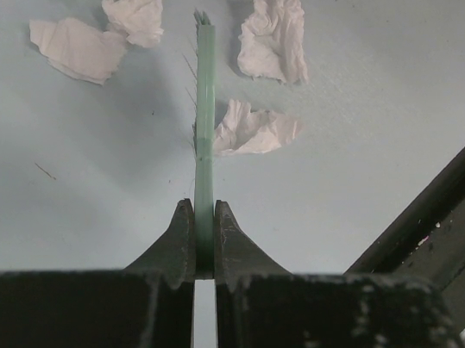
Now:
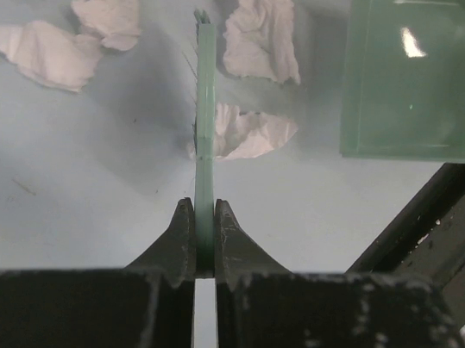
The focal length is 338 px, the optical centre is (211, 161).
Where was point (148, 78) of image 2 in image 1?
[167, 74]
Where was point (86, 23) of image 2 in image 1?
[114, 21]
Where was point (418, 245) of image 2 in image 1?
[419, 246]
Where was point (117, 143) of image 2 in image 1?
[135, 133]
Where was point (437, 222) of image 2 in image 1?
[437, 225]
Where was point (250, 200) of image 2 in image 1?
[257, 193]
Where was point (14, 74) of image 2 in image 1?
[44, 65]
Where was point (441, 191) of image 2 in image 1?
[441, 195]
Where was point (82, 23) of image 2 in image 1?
[110, 21]
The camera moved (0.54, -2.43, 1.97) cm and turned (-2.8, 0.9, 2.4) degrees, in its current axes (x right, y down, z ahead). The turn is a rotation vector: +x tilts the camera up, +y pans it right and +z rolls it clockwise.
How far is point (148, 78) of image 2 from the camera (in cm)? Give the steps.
Same point in image 1: (167, 74)
Lens distortion: small
Without the rotation = (167, 74) rotated by (2.8, -0.9, -2.4) degrees = (157, 58)
Shift in y = 58 - 78 = -20 px
Pixels from centre = 58 - 161 = -103 px
Depth = (focal length · move down - pixels from centre · move ahead) / shift = (338 · (-2.43) - (-103) · 1.97) / (-20) = (-821.34 - (-202.91)) / (-20) = -618.43 / (-20) = 30.9 cm
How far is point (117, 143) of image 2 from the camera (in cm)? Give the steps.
Same point in image 1: (135, 133)
Lens distortion: small
Without the rotation = (135, 133) rotated by (2.8, -0.9, -2.4) degrees = (128, 120)
Shift in y = 120 - 143 = -23 px
Pixels from centre = 120 - 161 = -41 px
Depth = (focal length · move down - pixels from centre · move ahead) / shift = (338 · (-2.43) - (-41) · 1.97) / (-23) = (-821.34 - (-80.77)) / (-23) = -740.57 / (-23) = 32.2 cm
